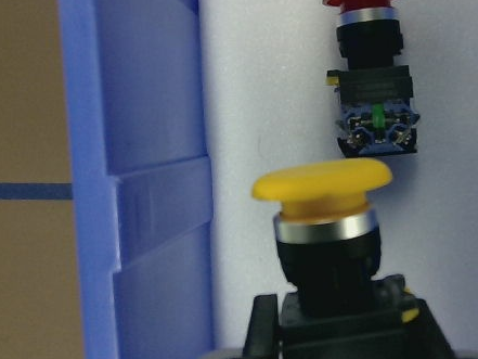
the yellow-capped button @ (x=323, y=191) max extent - 4 centimeters.
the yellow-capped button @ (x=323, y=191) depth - 13 centimeters.
